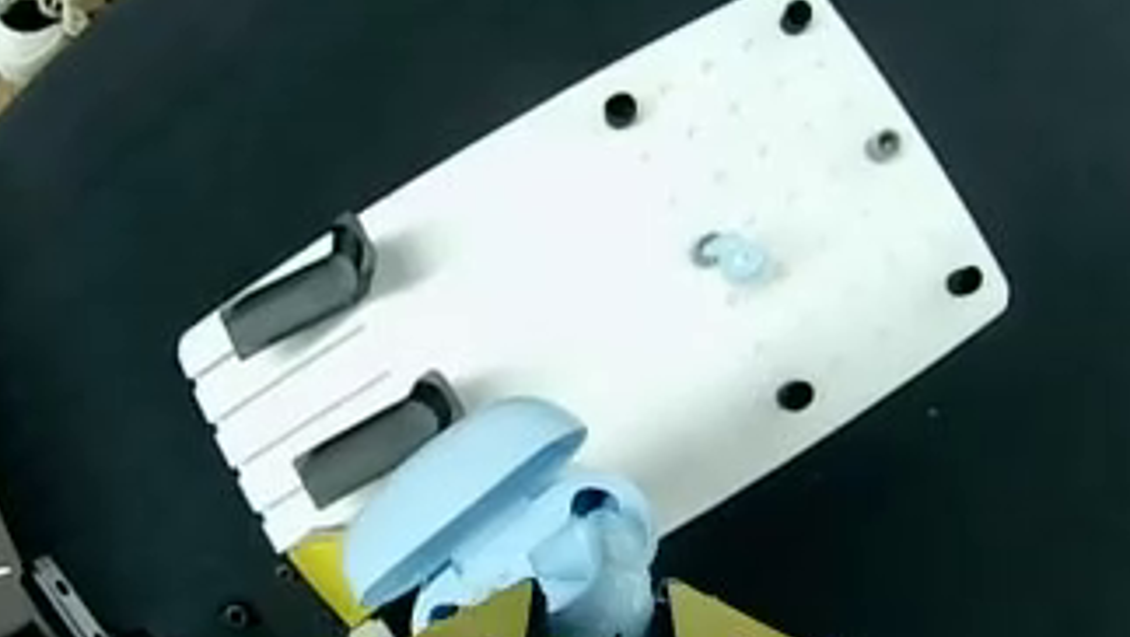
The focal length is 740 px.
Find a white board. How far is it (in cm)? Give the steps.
Location: (544, 271)
Edges: (480, 140), (702, 513)
Size in the image = sqrt((702 - 480)**2 + (513 - 140)**2) = 434 px
True size ~ 16.0 cm
Depth = focal length * true size / size in the image = 740 * 16.0 / 434 = 27.3 cm
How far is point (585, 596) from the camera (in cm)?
11.1
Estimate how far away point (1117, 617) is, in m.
0.258
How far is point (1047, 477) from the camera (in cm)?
26.3
